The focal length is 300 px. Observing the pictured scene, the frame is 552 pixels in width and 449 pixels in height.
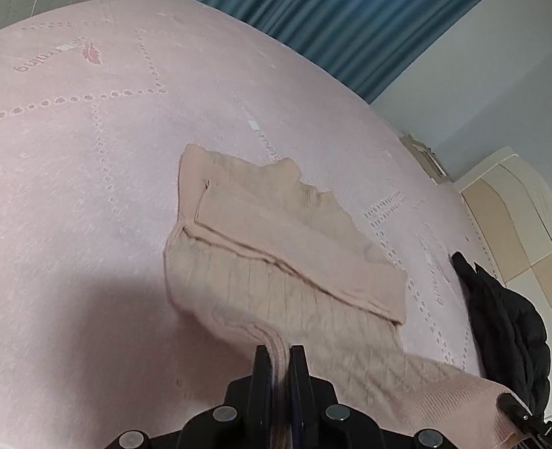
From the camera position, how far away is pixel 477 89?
6.167ft

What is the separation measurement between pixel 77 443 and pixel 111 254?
0.177 m

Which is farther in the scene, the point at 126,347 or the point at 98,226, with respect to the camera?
the point at 98,226

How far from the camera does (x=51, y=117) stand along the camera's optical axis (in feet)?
1.035

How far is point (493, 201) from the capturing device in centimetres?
153.0

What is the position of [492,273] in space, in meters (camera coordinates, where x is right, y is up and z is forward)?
(1.124, -0.202, 1.267)

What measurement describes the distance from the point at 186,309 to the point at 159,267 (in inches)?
2.03

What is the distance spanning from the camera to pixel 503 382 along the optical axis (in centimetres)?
51.6

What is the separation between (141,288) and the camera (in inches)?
10.28

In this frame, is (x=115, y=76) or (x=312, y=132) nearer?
(x=115, y=76)

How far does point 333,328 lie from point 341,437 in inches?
11.91

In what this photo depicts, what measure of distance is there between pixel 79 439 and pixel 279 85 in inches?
36.97

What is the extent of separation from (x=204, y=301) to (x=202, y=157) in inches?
8.85

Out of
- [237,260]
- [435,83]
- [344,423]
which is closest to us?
[344,423]

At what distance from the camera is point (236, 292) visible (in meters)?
0.308

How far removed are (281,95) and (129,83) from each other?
46.1cm

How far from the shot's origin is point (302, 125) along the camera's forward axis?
75.4 centimetres

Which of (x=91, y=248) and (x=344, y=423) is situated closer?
(x=344, y=423)

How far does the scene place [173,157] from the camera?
1.309 feet

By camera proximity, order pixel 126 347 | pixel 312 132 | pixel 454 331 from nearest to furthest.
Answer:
pixel 126 347 < pixel 454 331 < pixel 312 132

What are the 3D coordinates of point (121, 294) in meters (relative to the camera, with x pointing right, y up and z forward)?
(-0.142, -0.059, 0.246)

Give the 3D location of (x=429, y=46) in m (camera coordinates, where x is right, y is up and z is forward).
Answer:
(1.108, 1.380, 1.755)

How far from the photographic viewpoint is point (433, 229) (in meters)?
0.931
